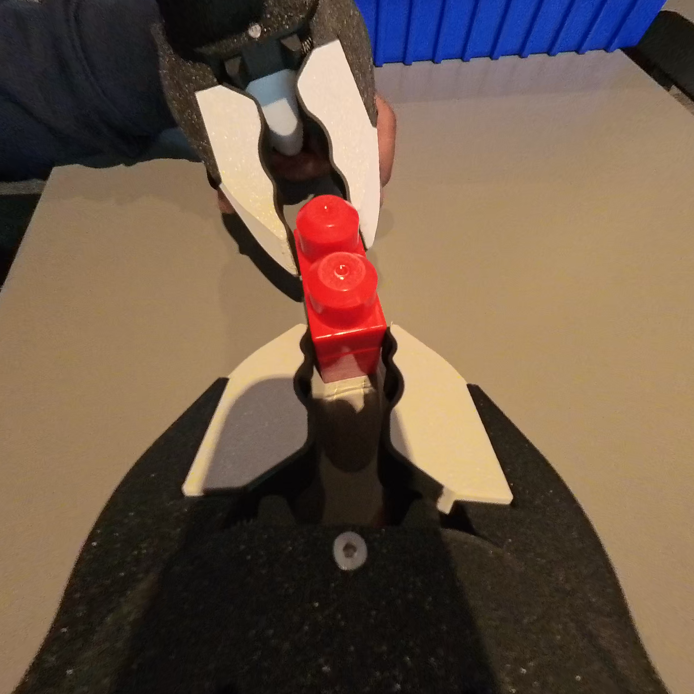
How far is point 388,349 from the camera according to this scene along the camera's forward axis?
0.12 metres

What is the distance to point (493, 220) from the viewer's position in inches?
8.68

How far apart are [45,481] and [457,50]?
0.50 meters

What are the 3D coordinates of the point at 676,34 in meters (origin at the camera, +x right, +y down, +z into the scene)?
(0.380, -0.361, 0.336)

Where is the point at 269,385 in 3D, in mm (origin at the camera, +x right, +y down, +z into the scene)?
(-24, 12, 91)

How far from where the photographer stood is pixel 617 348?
0.17 m

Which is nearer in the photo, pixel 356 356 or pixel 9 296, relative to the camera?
pixel 356 356

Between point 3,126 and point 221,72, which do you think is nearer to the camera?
point 221,72

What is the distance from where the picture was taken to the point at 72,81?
206mm

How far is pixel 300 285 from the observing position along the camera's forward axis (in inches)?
7.80

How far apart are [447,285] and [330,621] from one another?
188 mm

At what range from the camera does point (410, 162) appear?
9.87 inches

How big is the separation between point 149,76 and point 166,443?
10.64 inches

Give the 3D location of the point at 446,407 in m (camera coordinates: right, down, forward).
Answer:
(0.029, 0.018, 0.086)

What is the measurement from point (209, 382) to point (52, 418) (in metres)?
0.09

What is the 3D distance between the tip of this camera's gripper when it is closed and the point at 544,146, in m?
0.27

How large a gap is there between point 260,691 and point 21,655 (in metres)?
0.17

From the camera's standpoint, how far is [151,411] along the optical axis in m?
0.16

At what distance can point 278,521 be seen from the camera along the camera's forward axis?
0.06 m

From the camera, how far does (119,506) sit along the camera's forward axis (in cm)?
5.9

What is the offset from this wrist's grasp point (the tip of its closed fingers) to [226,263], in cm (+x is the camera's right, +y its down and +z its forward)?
(-8.6, -5.1, 6.3)

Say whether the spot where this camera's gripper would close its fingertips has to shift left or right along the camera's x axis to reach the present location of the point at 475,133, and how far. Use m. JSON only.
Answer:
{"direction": "right", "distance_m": 0.117}

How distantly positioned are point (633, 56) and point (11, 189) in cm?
73.8

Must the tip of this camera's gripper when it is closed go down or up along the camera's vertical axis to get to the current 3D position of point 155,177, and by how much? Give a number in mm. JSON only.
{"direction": "up", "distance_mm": 135}

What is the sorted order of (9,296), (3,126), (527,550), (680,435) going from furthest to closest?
1. (3,126)
2. (9,296)
3. (680,435)
4. (527,550)

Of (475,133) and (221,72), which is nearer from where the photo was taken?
(221,72)

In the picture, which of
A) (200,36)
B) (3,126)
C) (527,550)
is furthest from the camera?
(3,126)
